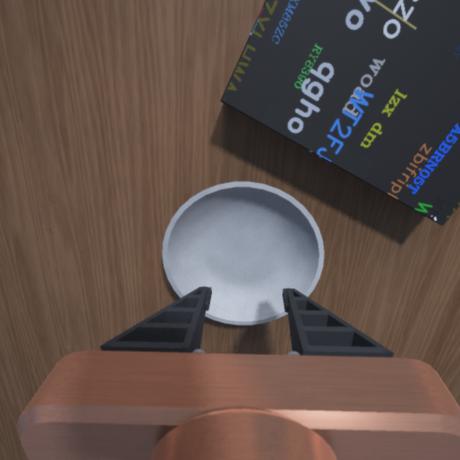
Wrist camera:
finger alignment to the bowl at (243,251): Left: 3 millimeters and up: 5 millimeters.
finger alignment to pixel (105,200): Left: 90 millimeters and up: 38 millimeters.
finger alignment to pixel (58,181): Left: 118 millimeters and up: 50 millimeters.
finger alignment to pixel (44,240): Left: 137 millimeters and up: 9 millimeters.
